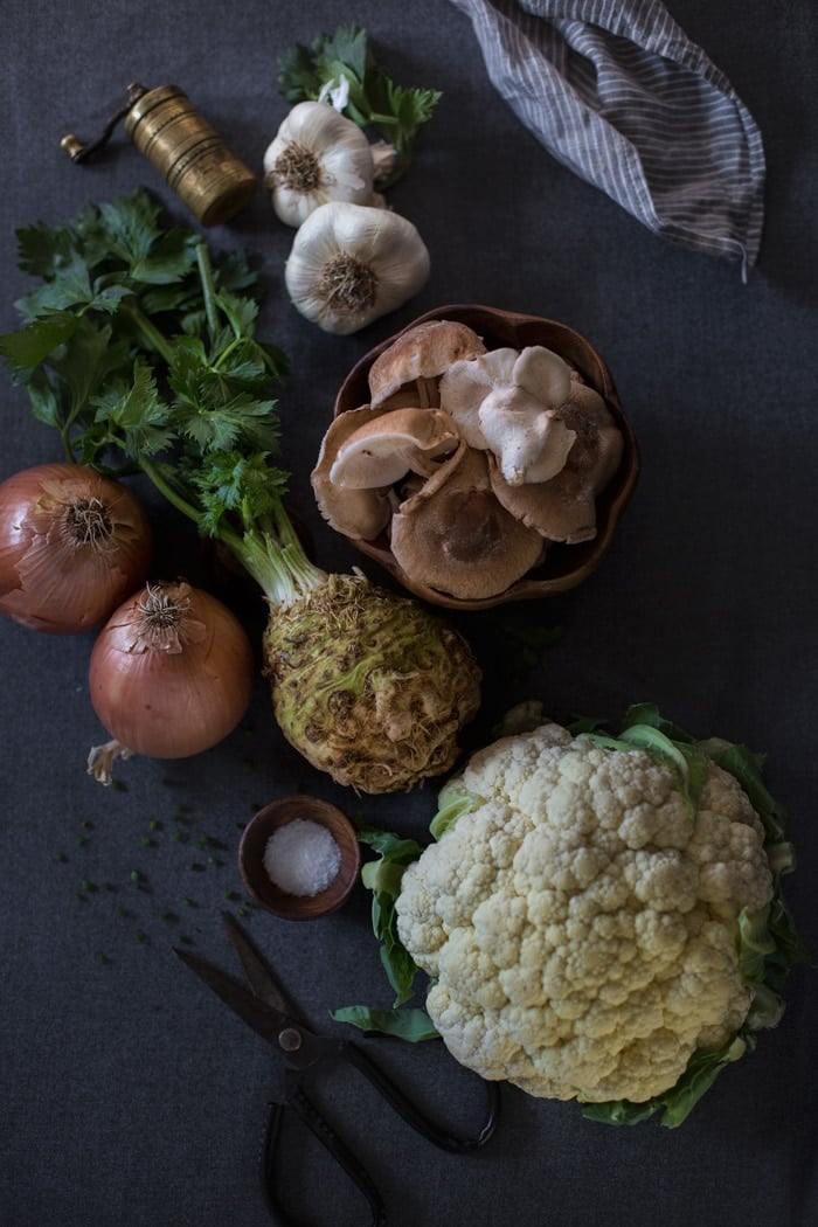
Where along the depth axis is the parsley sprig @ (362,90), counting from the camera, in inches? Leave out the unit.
32.5
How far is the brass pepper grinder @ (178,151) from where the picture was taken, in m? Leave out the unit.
0.816
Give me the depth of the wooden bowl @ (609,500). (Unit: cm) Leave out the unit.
75.3
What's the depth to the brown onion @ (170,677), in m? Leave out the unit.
0.759
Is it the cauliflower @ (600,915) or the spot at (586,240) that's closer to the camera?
cauliflower @ (600,915)
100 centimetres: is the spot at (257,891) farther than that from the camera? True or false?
False
